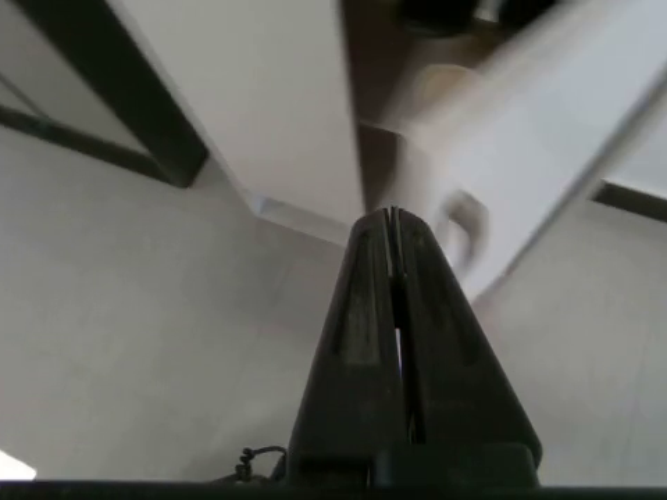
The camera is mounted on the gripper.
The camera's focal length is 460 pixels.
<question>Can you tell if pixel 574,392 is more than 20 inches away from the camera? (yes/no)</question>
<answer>Yes.</answer>
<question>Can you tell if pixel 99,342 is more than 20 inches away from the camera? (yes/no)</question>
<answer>Yes.</answer>
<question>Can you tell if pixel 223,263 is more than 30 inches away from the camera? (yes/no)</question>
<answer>Yes.</answer>
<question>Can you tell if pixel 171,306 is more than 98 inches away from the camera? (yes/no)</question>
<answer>No.</answer>
